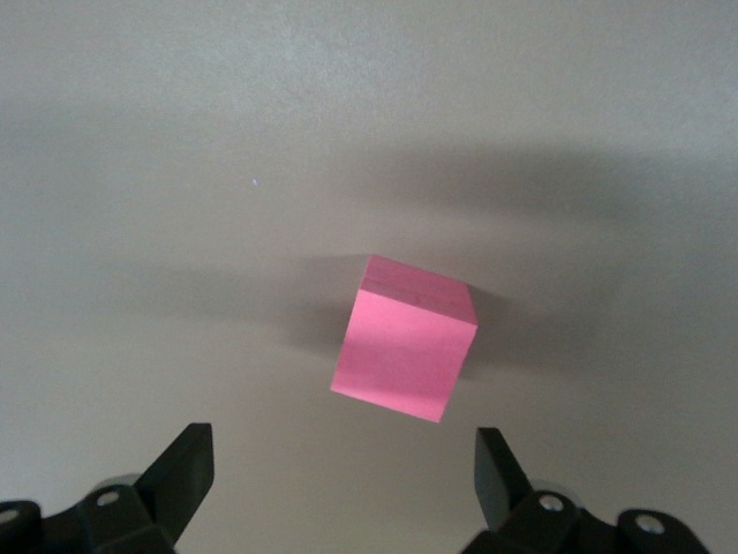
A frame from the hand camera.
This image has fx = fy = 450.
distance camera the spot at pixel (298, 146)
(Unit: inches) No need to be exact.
roughly 10 in

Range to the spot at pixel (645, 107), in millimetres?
roughly 224 mm

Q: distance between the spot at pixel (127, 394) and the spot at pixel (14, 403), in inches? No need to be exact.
roughly 4 in

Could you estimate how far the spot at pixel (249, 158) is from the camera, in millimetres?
roughly 252 mm

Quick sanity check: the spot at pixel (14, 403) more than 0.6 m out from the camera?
no

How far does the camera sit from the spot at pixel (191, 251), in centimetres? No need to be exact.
roughly 27 cm

